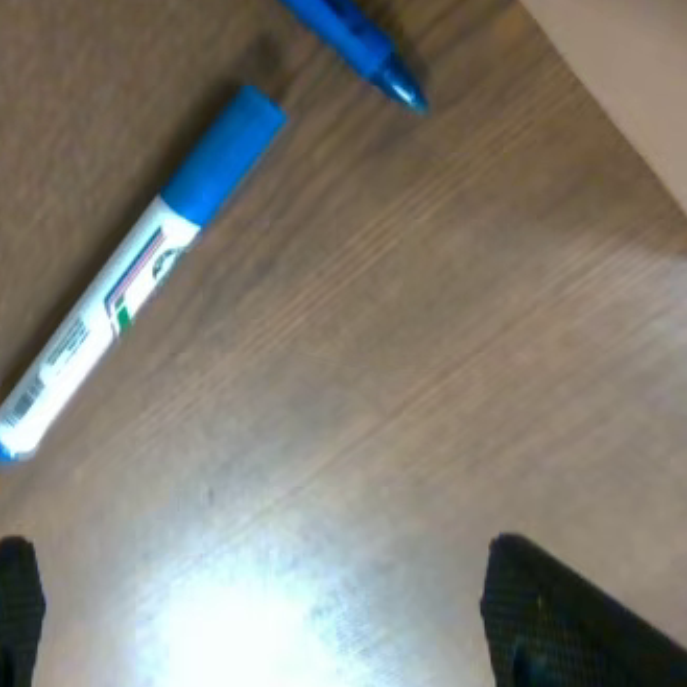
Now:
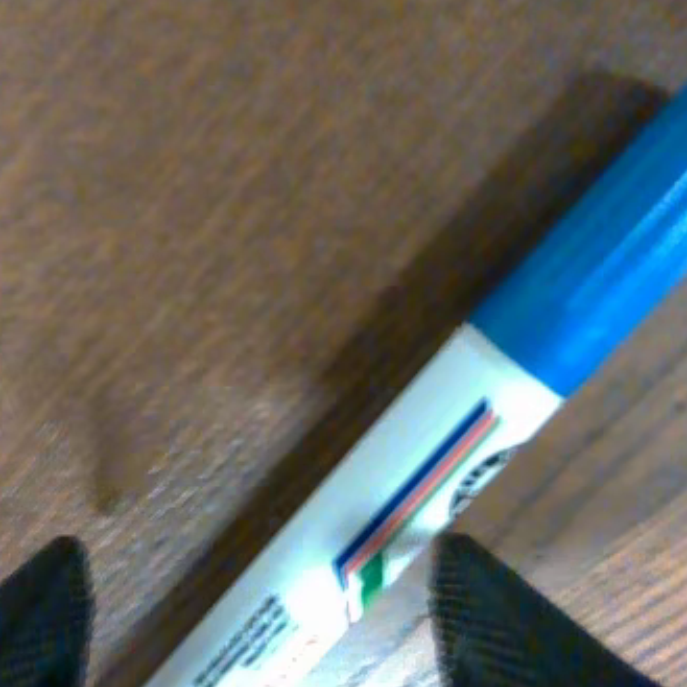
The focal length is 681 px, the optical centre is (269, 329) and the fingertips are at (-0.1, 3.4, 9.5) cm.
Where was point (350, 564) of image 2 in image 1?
[110, 301]
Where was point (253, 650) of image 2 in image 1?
[71, 343]
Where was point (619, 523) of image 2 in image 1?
[243, 288]
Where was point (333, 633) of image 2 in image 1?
[107, 336]
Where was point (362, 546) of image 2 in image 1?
[114, 293]
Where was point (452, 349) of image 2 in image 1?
[150, 206]
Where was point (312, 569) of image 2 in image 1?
[94, 303]
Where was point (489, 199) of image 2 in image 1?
[175, 135]
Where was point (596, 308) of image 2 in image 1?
[209, 189]
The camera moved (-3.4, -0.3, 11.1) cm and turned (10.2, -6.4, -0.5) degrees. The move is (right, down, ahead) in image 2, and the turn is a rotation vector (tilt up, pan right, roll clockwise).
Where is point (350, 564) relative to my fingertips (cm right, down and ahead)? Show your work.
Same point in image 1: (110, 301)
Lens distortion: small
Without the rotation = (110, 301) rotated by (-10.2, 6.4, 0.5) degrees = (187, 421)
Parallax in x = 187 − 350 = -163 px
Pixels from centre = 187 − 269 = -82 px
Depth = (focal length × move right − pixels from centre × move ahead) ÷ parallax = (681 × (-3.4) − (-82) × 11.1) ÷ (-163) = (-2315.4 − (-910.2)) ÷ (-163) = -1405.2 ÷ (-163) = 8.6 cm
Right of the camera = (x − centre x) × depth ÷ focal length = (350 − 269) × 8.6 ÷ 681 = 1.0 cm
Down from the camera = (y − centre y) × depth ÷ focal length = (564 − 329) × 8.6 ÷ 681 = 3.0 cm
Offset = (right, down, depth) − fingertips = (1.0, 3.0, 8.6) − (-0.1, 3.4, 9.5) = (1.1, -0.4, -0.9) cm
Between the fingers? yes
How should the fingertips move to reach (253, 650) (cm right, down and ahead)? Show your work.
Same point in image 1: (71, 343)
Lens distortion: small
Without the rotation = (71, 343) rotated by (-10.2, 6.4, 0.5) degrees = (148, 463)
Parallax in y = 463 − 650 = -187 px
Pixels from centre = 463 − 329 = 134 px
Depth = (focal length × move down − pixels from centre × move ahead) ÷ parallax = (681 × (-0.3) − 134 × 11.1) ÷ (-187) = (-204.3 − 1487.4) ÷ (-187) = -1691.7 ÷ (-187) = 9.0 cm
Right of the camera = (x − centre x) × depth ÷ focal length = (253 − 269) × 9.0 ÷ 681 = -0.2 cm
Down from the camera = (y − centre y) × depth ÷ focal length = (650 − 329) × 9.0 ÷ 681 = 4.2 cm
Offset = (right, down, depth) − fingertips = (-0.2, 4.2, 9.0) − (-0.1, 3.4, 9.5) = (-0.1, 0.8, -0.5) cm
Between the fingers? yes
